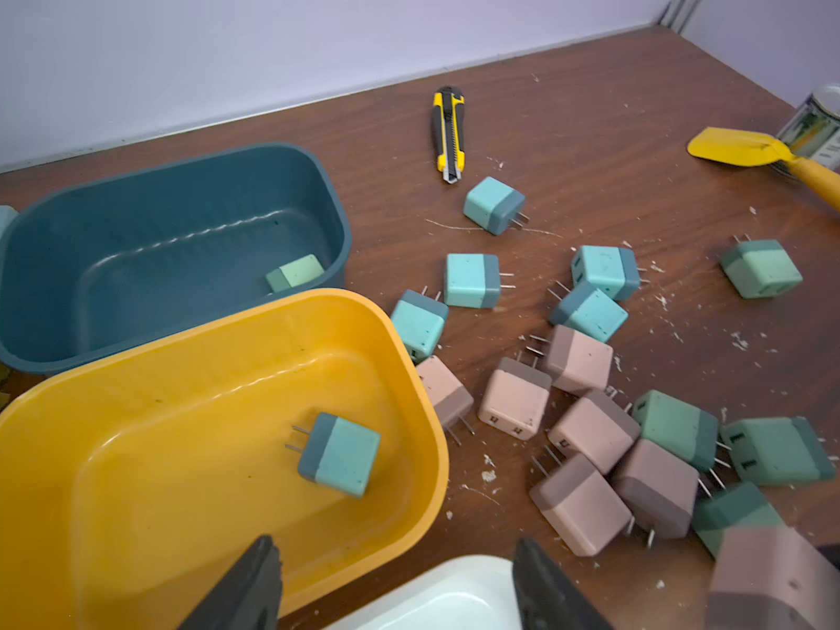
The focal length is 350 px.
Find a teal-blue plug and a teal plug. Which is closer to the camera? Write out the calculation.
Teal-blue plug: at (472, 283), depth: about 30.0 cm
Teal plug: at (339, 453), depth: about 22.7 cm
Comparison: 22.7 < 30.0
Answer: teal plug
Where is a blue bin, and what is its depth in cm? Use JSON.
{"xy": [139, 254], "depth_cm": 33.7}
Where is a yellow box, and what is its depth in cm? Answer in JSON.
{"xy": [133, 469], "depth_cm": 24.5}
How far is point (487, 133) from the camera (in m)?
0.445
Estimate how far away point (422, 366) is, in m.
0.262
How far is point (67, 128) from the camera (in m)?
0.414
